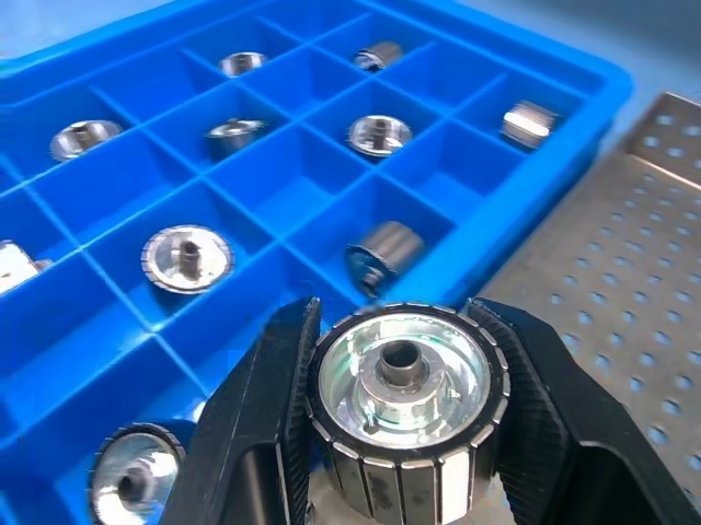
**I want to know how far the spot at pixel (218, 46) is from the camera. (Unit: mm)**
That's 274 millimeters.

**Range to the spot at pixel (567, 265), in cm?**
Approximately 22.0 centimeters.

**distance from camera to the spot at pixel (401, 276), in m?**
Maybe 0.174 meters.

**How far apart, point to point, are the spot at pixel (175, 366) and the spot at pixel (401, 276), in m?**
Approximately 0.094 meters.

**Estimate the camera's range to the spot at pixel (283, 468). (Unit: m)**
About 0.059 meters.

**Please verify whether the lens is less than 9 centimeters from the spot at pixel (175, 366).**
No

